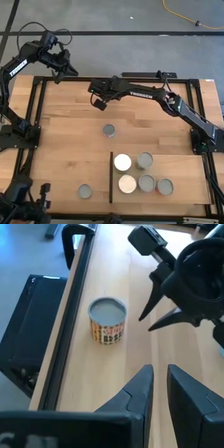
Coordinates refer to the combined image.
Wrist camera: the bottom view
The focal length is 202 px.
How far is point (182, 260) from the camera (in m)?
0.19
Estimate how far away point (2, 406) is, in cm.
102.6
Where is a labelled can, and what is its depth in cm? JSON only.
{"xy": [108, 324], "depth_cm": 33.2}
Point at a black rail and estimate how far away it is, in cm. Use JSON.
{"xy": [67, 317], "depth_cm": 37.7}
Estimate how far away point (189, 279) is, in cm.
18.4
